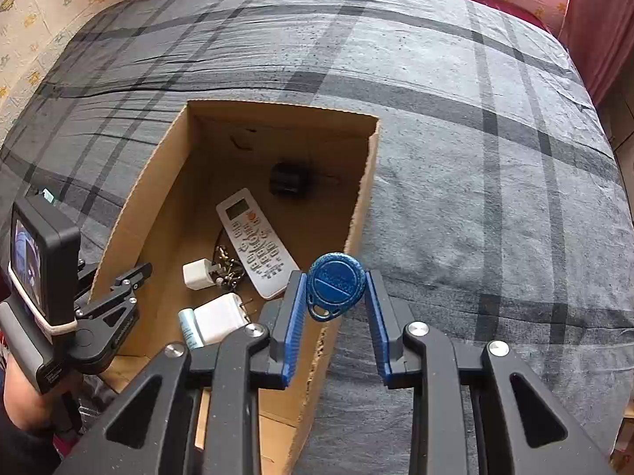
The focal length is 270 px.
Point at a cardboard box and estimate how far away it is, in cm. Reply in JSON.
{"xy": [220, 146], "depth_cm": 31.9}
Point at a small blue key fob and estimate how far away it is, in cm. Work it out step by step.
Pixel: (335, 277)
Opposite edges: (335, 252), (335, 317)
Span in the image = 317 − 252 = 65 px
True span ≈ 3.0 cm
Distance from the camera = focal length × true span / span in the image = 270 × 3.0 / 65 = 12.5 cm
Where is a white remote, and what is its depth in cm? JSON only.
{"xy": [269, 264], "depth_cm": 26.1}
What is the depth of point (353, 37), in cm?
47.2
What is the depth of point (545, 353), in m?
0.219
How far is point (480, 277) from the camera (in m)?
0.271
